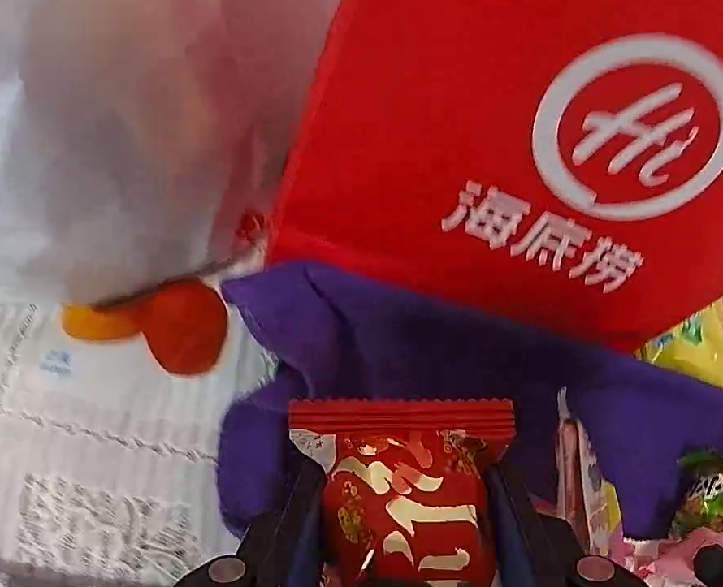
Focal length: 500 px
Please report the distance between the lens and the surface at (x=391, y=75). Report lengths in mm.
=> The surface at (x=391, y=75) sits about 150mm away.
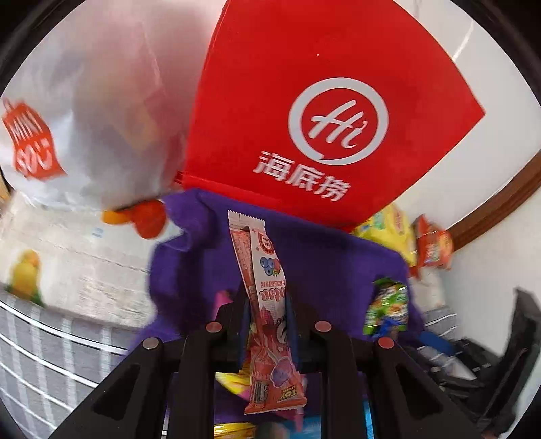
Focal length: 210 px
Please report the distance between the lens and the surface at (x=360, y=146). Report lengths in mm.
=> The surface at (x=360, y=146) sits about 156mm away.
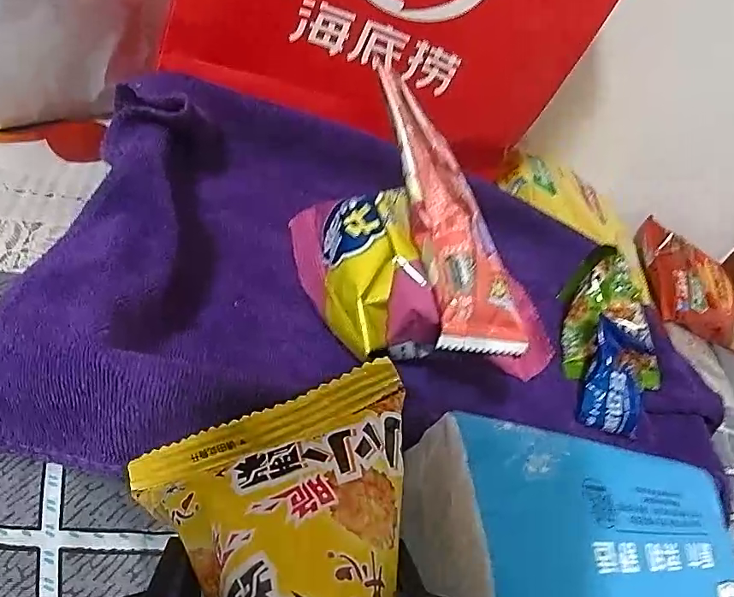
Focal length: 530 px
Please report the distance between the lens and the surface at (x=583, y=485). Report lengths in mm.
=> The surface at (x=583, y=485) sits about 137mm away.
